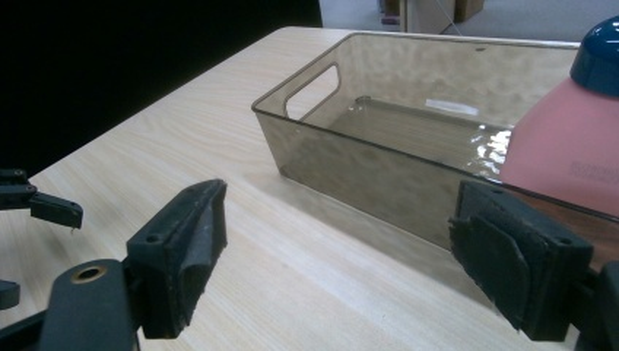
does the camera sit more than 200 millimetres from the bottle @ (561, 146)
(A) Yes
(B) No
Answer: B
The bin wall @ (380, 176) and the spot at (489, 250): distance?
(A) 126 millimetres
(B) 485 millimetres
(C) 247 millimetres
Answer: A
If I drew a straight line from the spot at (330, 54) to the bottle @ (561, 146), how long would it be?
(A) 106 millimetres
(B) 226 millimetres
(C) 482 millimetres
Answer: B
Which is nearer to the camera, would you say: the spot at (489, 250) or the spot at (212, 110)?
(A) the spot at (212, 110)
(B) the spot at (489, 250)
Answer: B
